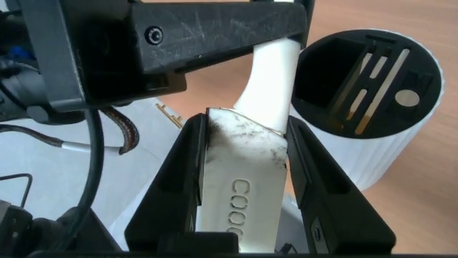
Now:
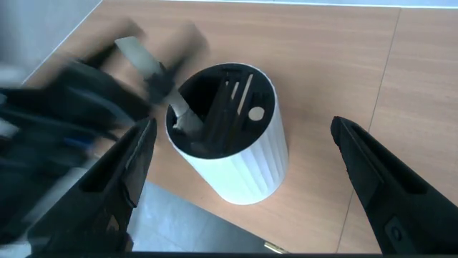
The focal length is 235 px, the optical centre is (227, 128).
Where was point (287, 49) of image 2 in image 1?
[407, 29]
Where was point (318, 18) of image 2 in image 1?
out of view
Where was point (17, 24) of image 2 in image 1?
out of view
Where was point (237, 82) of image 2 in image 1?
[384, 57]
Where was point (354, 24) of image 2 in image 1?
out of view
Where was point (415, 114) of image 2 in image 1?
out of view
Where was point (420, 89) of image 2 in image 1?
out of view
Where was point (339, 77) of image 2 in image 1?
out of view
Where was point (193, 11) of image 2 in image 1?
out of view
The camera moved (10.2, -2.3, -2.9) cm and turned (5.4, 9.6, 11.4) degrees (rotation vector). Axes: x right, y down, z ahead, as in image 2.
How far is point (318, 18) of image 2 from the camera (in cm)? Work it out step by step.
In image 1: out of view, so can't triangulate
Depth ≈ 63.2 cm
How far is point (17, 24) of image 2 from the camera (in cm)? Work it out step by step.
In image 1: out of view, so can't triangulate
Depth ≈ 79.1 cm
